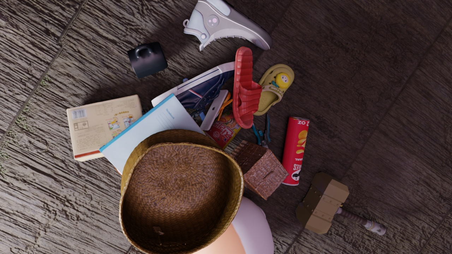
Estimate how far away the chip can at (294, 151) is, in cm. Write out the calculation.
Edge pixels: (299, 117), (287, 185)
Actual size parallel to the image plane: about 22.9 cm
Size in the image = sqrt((299 - 287)^2 + (185 - 117)^2) = 69 px
Focal length: about 320 px
Distance = focal length * actual size / size in the image = 320 * 22.9 / 69 = 106.2 cm
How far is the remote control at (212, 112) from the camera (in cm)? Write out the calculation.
Edge pixels: (225, 89), (204, 130)
Actual size parallel to the image plane: about 14.2 cm
Size in the image = sqrt((225 - 204)^2 + (130 - 89)^2) = 46 px
Distance = focal length * actual size / size in the image = 320 * 14.2 / 46 = 98.8 cm
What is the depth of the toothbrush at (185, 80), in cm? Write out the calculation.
Edge pixels: (184, 78), (204, 119)
Actual size parallel to the image plane: about 14.4 cm
Size in the image = sqrt((204 - 184)^2 + (119 - 78)^2) = 46 px
Distance = focal length * actual size / size in the image = 320 * 14.4 / 46 = 100.2 cm
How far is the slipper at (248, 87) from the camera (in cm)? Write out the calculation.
Edge pixels: (248, 47), (243, 128)
Actual size parallel to the image plane: about 24.1 cm
Size in the image = sqrt((248 - 243)^2 + (128 - 47)^2) = 81 px
Distance = focal length * actual size / size in the image = 320 * 24.1 / 81 = 95.2 cm
